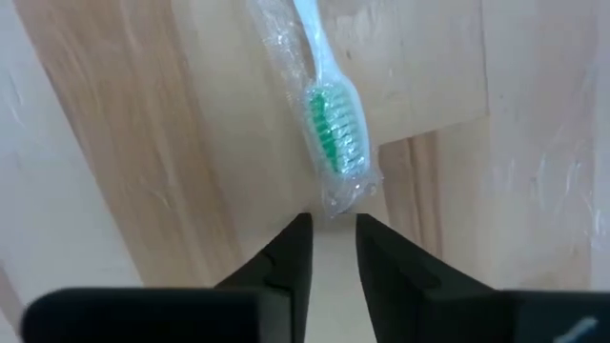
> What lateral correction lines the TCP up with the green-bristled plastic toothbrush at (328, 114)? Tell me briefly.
0.3 centimeters to the left, more or less.
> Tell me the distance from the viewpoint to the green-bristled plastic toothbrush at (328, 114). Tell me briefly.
Its depth is about 9.4 centimeters.
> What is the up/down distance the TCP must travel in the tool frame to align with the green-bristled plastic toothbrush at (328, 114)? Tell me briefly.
Target offset 3.9 centimeters up.
